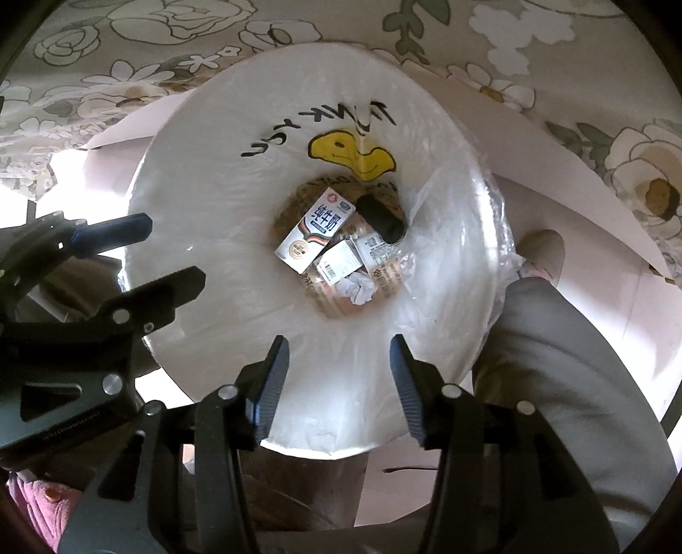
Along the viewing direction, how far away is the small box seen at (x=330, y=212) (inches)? Roughly 13.4 in from the viewpoint.
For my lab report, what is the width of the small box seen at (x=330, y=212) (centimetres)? It measures about 4.7 cm.
